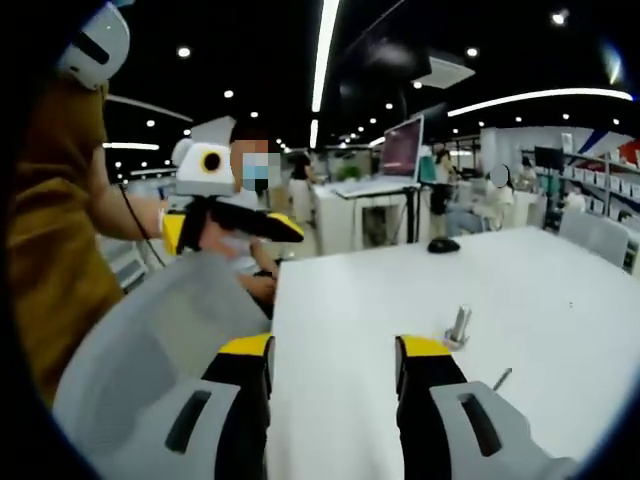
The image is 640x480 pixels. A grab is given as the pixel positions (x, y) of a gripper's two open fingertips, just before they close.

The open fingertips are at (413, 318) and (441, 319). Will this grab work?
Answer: No

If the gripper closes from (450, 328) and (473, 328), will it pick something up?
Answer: Yes

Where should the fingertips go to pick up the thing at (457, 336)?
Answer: [[447, 325], [474, 324]]

